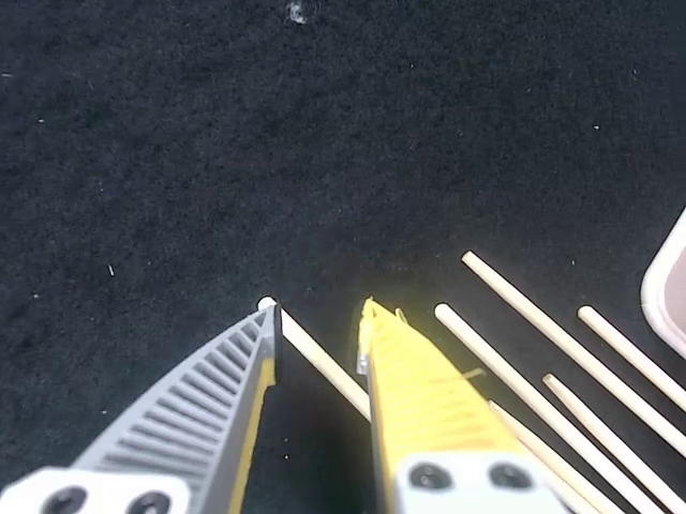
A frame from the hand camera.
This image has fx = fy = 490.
**Find the depth of the spot at 68,47. Use inches. Roughly is fine. Leave out the unit.**
7

**Estimate, in the real 3D scene, the distance from the spot at 68,47 to the spot at 362,183. Use inches. Roughly is fine. Leave out the unit.**
5

**Between the spot at 237,57 and the spot at 411,345, how far is it? Use inches. Roughly is fine. Leave out the unit.**
5

**Who's farther from the camera here, the spot at 62,293 or the spot at 408,70?**
spot at 408,70

